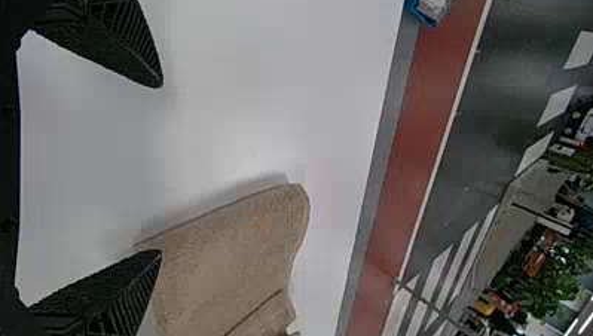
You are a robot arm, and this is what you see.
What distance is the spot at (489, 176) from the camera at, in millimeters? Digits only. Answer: 4423
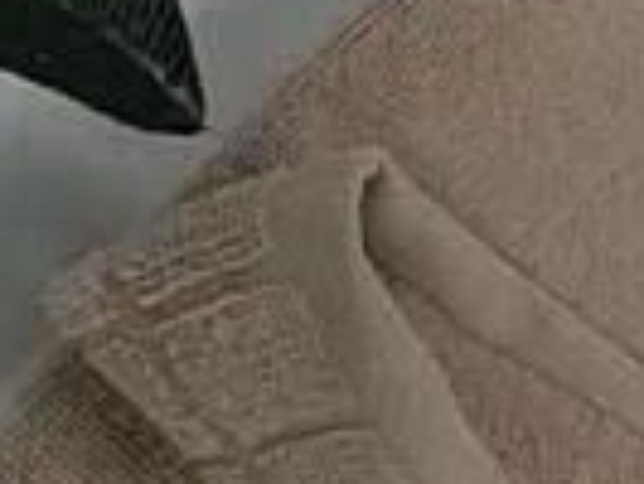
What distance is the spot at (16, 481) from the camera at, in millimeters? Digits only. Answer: 200
